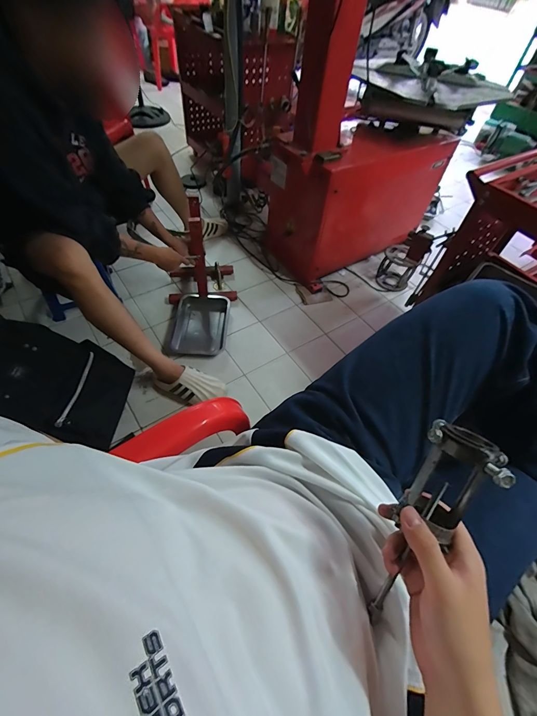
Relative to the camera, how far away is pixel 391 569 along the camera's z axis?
0.313 metres

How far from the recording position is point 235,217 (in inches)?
67.13

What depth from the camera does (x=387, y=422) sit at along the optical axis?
46.3cm

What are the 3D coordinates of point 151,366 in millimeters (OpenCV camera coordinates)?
(-361, 25, 1004)

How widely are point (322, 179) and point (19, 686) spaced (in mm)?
1271

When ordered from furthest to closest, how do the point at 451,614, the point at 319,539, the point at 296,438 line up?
the point at 296,438 > the point at 319,539 > the point at 451,614

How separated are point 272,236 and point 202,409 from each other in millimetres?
1189

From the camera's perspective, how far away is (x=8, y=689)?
150 mm

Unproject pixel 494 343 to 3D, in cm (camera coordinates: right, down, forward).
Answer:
(31.0, -2.0, 44.5)

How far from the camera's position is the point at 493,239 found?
984 millimetres

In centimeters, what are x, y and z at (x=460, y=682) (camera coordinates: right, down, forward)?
(13.8, 23.3, 23.2)

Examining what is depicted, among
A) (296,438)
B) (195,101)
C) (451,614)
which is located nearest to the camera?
(451,614)

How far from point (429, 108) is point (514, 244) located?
0.855 m

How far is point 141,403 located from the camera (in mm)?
1079

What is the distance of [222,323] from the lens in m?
1.307

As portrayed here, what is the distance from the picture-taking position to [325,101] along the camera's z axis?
0.998 metres

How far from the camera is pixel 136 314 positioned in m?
1.307

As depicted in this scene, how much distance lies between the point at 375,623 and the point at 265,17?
194.3 centimetres

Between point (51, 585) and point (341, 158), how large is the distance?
130.1 cm

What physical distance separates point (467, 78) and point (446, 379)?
1.382 m

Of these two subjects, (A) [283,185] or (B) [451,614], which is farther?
(A) [283,185]

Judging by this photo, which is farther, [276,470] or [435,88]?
[435,88]

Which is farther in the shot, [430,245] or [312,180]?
[430,245]
